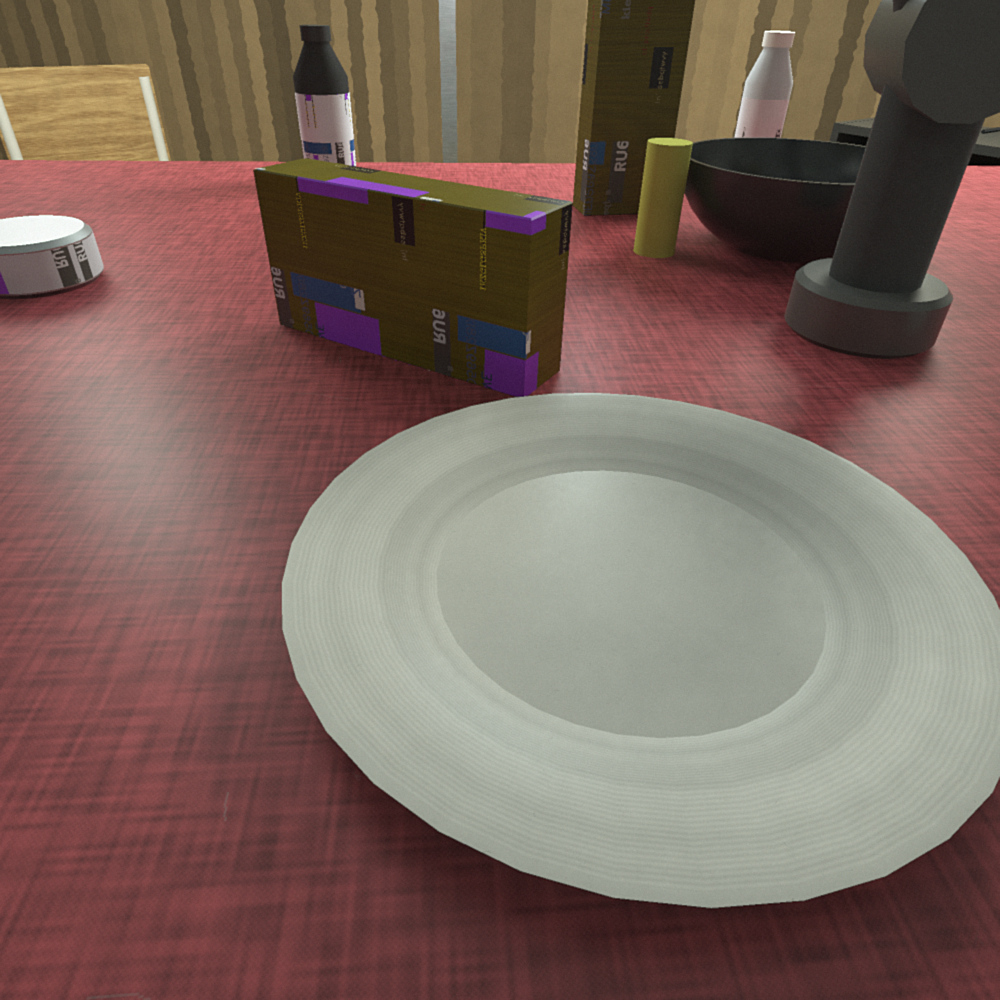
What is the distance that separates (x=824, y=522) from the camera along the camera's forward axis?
0.889ft

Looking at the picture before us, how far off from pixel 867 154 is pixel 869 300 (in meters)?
0.081

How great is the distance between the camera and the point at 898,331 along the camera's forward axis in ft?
1.330

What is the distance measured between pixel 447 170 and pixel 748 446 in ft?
2.199

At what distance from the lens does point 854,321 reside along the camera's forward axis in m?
0.409

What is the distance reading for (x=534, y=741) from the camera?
190 millimetres

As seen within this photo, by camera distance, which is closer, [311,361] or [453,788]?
[453,788]

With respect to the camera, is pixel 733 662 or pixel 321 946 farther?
pixel 733 662

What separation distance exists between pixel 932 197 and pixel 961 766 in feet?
1.082

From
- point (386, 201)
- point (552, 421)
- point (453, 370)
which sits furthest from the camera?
point (453, 370)

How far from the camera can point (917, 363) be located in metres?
0.415

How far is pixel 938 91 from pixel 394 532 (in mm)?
343

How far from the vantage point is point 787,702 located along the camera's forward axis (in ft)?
0.682

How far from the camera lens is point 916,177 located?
37.5cm

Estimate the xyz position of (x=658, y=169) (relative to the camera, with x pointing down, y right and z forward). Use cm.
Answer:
(-25.5, 12.2, 53.6)

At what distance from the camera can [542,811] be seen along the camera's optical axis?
0.554 ft

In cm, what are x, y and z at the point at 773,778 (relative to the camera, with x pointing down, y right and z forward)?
(7.2, 7.1, 18.0)

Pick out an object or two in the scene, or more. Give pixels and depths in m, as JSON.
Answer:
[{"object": "cylinder", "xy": [662, 196], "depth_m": 0.546}, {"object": "box", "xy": [420, 269], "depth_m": 0.361}]
